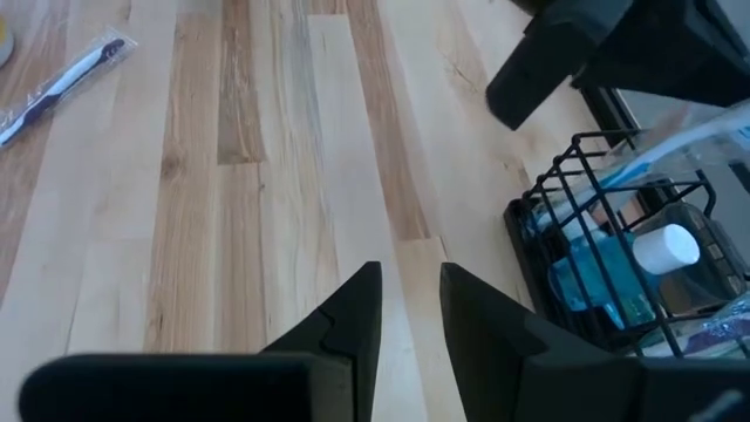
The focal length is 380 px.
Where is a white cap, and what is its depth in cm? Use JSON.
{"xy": [665, 247], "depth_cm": 20.0}
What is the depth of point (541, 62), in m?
0.135
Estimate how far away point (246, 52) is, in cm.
37.0
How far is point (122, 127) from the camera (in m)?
0.317
